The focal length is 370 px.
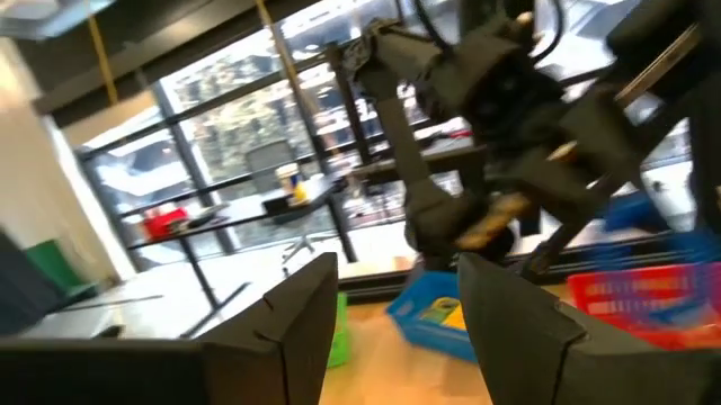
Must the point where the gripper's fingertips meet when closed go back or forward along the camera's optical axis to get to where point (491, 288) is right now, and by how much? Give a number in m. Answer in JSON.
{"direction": "back", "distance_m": 0.026}

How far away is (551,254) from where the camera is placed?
1.720 ft

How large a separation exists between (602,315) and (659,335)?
3.52 inches

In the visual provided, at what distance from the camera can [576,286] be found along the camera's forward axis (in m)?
0.440

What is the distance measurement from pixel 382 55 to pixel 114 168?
442.3cm

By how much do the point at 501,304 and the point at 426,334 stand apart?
1.407 ft

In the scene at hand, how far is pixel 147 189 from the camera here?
156.21 inches

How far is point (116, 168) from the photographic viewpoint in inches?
155.10

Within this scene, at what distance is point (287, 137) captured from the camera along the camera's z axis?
11.613ft

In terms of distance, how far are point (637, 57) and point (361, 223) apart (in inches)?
107.23

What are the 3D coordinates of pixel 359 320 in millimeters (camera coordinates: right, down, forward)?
(-7, 192, 614)

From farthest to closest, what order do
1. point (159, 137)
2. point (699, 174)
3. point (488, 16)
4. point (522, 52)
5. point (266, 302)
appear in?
point (159, 137), point (699, 174), point (488, 16), point (522, 52), point (266, 302)

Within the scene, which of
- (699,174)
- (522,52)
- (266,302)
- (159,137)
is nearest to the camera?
(266,302)

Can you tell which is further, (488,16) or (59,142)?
(59,142)

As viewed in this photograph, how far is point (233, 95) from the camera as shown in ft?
11.452

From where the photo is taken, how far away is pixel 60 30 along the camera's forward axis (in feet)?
10.295

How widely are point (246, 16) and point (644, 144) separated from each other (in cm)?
352.5

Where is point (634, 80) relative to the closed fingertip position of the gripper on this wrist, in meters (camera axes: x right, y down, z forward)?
(0.142, -0.090, 0.093)

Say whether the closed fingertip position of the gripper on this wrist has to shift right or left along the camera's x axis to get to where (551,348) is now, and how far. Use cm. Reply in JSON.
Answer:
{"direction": "right", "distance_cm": 2.2}

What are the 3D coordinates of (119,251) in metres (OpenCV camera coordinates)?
(-2.768, 0.515, 4.101)

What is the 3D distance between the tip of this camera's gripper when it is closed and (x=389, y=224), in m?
2.827

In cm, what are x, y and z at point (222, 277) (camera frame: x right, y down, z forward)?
(-132.9, 67.0, 341.7)

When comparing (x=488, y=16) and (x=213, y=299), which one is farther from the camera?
(x=213, y=299)

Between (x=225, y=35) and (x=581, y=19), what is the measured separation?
2.879 meters

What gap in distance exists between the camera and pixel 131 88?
3574 mm

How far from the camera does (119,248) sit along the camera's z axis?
4.106 metres

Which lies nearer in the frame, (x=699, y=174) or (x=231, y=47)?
(x=699, y=174)
